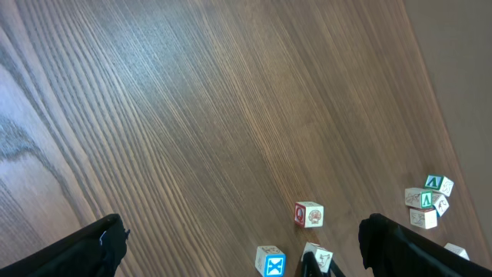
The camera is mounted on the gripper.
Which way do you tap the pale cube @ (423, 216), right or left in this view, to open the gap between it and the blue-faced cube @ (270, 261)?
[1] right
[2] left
1

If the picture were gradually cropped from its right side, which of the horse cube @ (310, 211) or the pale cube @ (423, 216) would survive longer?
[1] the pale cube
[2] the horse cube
2

